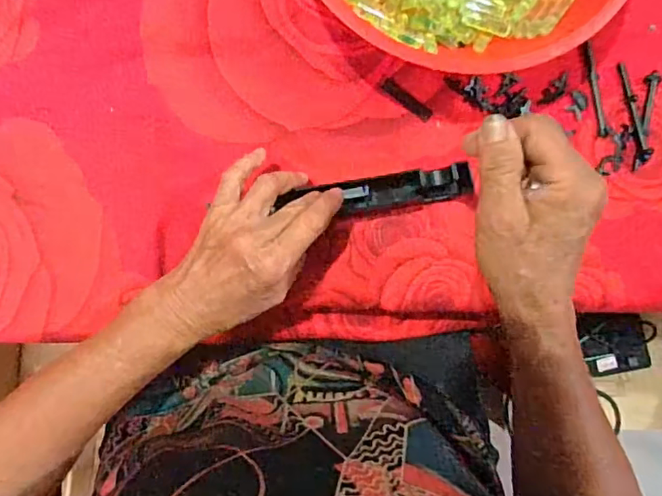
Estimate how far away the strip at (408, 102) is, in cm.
41.9
